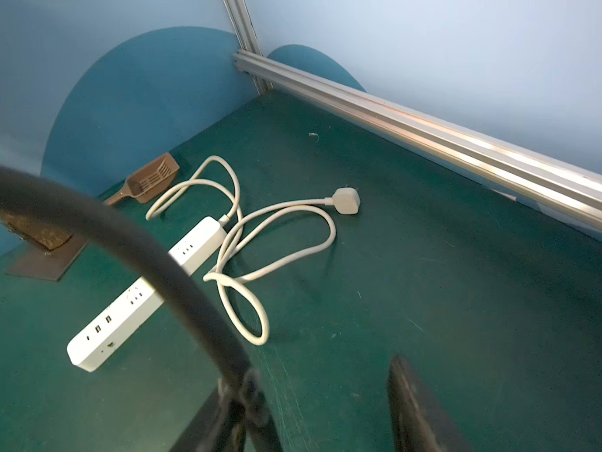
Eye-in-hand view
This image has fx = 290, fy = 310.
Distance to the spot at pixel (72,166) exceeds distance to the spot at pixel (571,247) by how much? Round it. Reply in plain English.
The spot at pixel (72,166) sits deeper in the scene than the spot at pixel (571,247), by 32 cm.
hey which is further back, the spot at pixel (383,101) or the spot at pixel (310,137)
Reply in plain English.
When the spot at pixel (383,101) and the spot at pixel (310,137) are compared by camera distance, the farther is the spot at pixel (310,137).
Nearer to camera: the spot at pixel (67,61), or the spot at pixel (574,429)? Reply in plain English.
Of the spot at pixel (574,429) and the spot at pixel (67,61), the one nearer the lens is the spot at pixel (574,429).
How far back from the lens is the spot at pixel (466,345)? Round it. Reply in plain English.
The camera sees the spot at pixel (466,345) at a depth of 28 cm.
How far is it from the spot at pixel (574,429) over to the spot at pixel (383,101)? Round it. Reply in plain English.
Going straight from the spot at pixel (574,429) to the spot at pixel (383,101) covers 38 cm.
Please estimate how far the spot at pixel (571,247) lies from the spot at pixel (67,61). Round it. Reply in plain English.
The Euclidean distance from the spot at pixel (571,247) to the spot at pixel (67,61) measures 82 cm.
